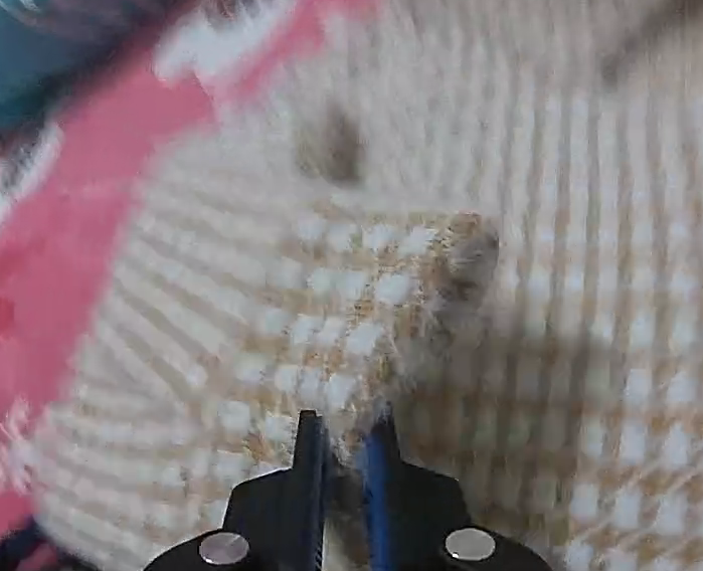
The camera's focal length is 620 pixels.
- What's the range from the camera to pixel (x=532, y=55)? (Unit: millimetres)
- 197 millimeters
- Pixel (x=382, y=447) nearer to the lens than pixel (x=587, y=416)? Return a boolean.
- True
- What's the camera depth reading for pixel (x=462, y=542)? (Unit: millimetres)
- 81 millimeters
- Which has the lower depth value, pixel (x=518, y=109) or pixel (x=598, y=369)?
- Pixel (x=598, y=369)
